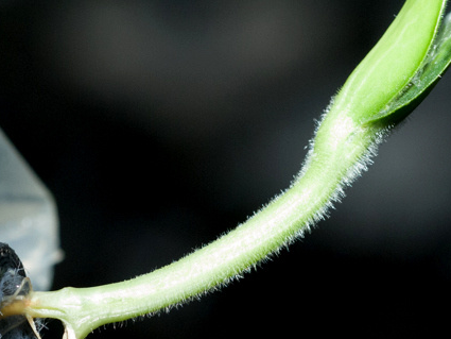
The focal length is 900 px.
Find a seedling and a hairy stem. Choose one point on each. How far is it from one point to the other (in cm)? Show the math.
Seedling: at (269, 227), depth ≈ 7.1 cm
Hairy stem: at (228, 249), depth ≈ 7.0 cm
Difference across the image ≈ 0.4 cm
Depth difference = 7.1 - 7.0 = 0.1 cm
Straight-line distance = √(difference across the image² + depth difference²) = √(0.4² + 0.1²) = 0.4 cm
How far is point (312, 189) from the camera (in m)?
0.072
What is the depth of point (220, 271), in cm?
7.0
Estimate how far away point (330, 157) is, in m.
0.073
